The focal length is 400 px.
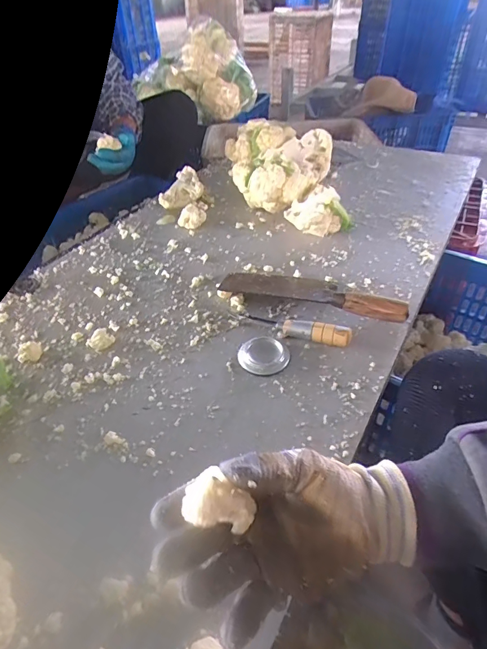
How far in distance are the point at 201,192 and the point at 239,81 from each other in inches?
32.31

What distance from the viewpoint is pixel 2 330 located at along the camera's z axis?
22.74 inches

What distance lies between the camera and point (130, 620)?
1.002 ft

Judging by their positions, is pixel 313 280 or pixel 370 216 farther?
pixel 370 216

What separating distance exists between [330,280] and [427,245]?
197mm

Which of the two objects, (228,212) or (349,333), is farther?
(228,212)

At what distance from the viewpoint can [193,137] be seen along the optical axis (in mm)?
1302

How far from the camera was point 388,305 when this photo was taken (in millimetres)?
532

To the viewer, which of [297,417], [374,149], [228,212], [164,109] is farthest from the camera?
[164,109]

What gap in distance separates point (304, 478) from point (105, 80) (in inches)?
43.59

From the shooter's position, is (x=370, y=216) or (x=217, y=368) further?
(x=370, y=216)

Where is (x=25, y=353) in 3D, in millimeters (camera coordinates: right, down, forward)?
(-280, 37, 516)

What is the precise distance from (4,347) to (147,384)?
0.221m

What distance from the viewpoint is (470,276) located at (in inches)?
28.50

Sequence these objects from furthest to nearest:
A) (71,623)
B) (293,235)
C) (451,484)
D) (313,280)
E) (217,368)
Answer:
(293,235) > (313,280) > (217,368) > (71,623) > (451,484)

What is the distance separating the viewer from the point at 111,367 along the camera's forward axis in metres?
0.512

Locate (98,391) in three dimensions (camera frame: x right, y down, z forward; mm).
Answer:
(-174, 81, 487)

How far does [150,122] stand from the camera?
1.252m

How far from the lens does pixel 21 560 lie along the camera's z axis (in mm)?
341

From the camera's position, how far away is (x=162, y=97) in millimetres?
1194

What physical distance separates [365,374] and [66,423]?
1.148 feet

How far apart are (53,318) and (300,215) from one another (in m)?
0.438

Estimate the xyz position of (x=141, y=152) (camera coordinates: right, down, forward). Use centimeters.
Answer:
(-33.9, -56.8, 133.5)
